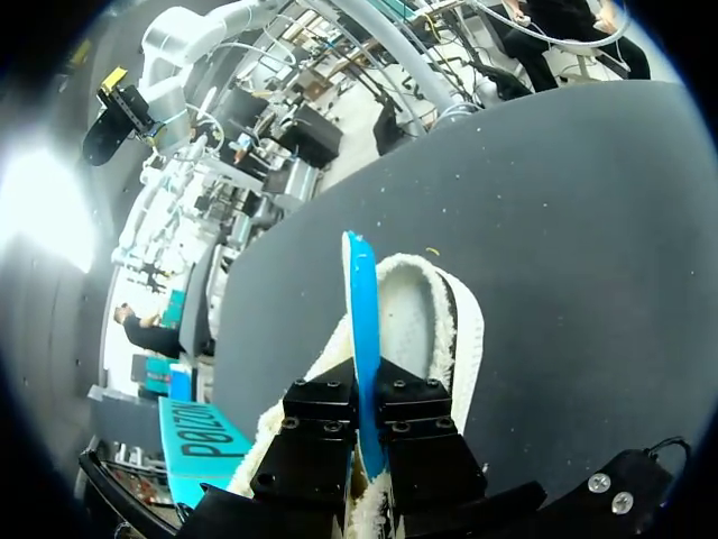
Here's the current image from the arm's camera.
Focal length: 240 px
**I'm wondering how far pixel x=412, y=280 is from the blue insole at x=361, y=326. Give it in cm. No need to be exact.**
6 centimeters

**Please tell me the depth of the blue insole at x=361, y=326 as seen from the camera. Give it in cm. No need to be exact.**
9 centimeters

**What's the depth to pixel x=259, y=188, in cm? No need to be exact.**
197 centimeters

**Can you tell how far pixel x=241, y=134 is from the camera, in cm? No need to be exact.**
172 centimeters

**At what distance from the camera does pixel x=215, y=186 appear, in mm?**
2699 millimeters

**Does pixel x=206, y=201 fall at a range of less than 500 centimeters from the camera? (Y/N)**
Y

